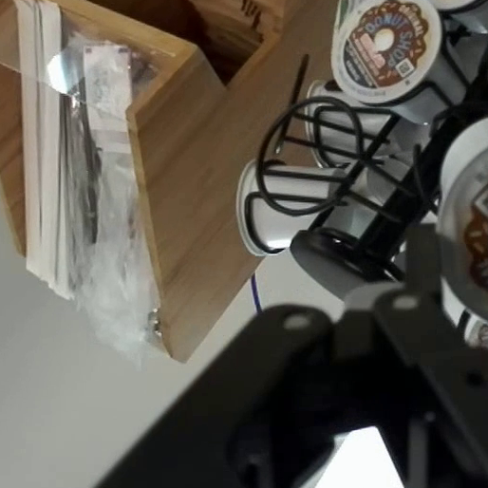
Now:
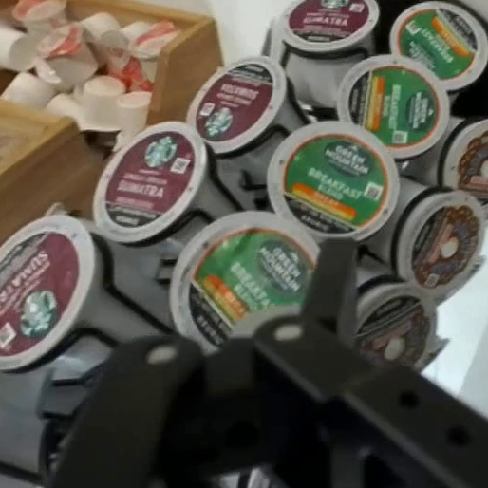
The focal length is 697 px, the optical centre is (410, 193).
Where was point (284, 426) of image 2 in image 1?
on the gripper
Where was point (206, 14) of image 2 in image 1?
out of view
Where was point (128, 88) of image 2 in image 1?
out of view
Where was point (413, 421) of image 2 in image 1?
on the gripper
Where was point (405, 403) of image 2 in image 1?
on the gripper
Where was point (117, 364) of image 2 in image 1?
on the gripper
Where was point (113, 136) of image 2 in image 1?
out of view
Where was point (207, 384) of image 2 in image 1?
on the gripper
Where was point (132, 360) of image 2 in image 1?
on the gripper
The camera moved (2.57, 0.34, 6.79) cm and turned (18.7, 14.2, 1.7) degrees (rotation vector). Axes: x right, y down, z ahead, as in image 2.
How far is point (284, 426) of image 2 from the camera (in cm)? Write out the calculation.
In image 1: it moves with the camera, so can't triangulate
Depth by eye: about 11.6 cm
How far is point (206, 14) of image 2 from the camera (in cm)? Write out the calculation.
In image 1: out of view, so can't triangulate
Depth by eye: about 47.7 cm
